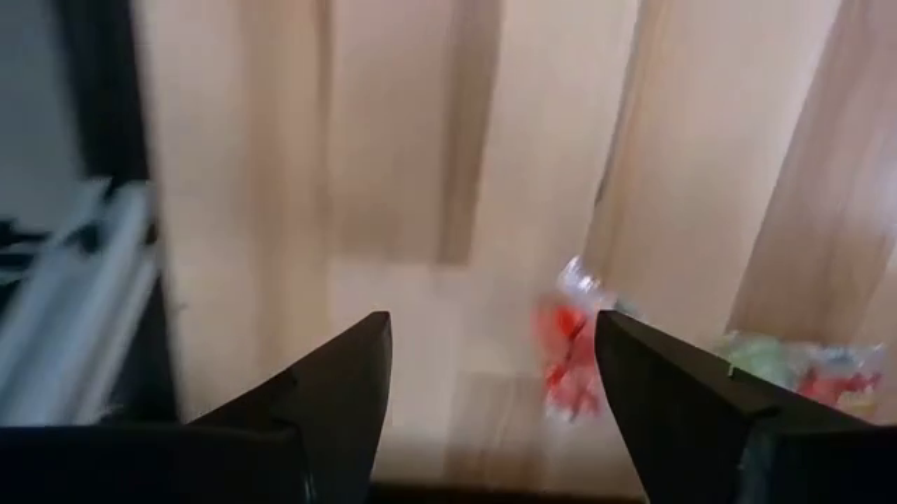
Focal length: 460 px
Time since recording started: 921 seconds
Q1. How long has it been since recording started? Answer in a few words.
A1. 921 seconds

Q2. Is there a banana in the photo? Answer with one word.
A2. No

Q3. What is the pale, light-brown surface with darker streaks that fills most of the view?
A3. It is a surface with a wood-grain look, like a tabletop or floor.

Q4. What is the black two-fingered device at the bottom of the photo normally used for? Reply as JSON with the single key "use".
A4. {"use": "gripping and picking up objects"}

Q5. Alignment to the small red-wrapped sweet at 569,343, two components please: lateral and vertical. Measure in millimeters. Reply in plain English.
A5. Adjust 26 mm to the right and 25 mm down.

